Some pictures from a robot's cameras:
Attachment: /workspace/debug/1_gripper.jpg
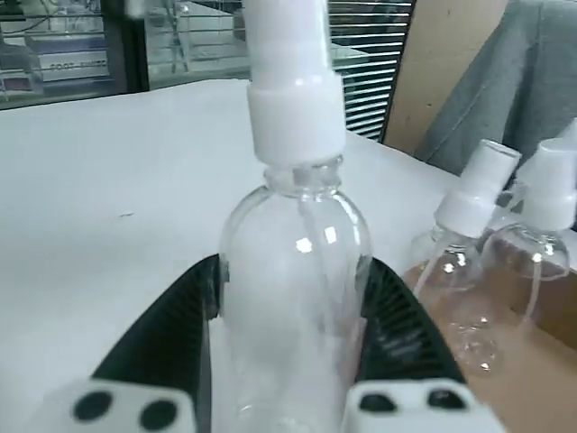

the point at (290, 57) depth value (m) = 0.088
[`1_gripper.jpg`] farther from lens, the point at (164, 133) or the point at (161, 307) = point at (164, 133)
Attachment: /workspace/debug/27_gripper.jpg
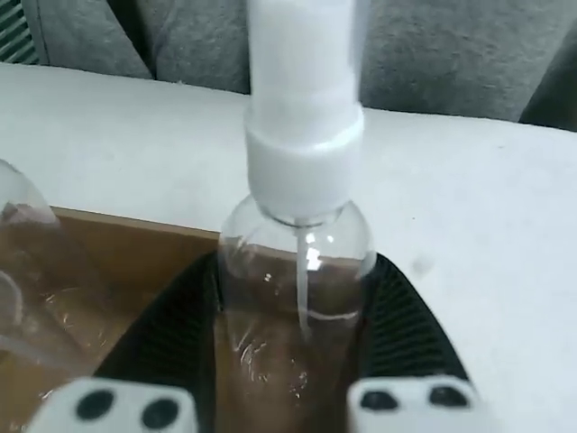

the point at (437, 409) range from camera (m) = 0.073
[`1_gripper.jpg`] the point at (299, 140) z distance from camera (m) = 0.094
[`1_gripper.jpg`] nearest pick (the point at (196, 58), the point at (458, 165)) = point at (458, 165)
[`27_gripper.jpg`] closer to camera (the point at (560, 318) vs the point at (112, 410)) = point at (112, 410)
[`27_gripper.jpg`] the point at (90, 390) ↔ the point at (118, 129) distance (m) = 0.227
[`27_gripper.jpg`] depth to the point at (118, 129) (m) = 0.267
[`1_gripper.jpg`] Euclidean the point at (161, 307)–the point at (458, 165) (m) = 0.498
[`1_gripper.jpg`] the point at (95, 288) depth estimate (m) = 0.277
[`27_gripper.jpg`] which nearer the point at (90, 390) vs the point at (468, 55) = point at (90, 390)
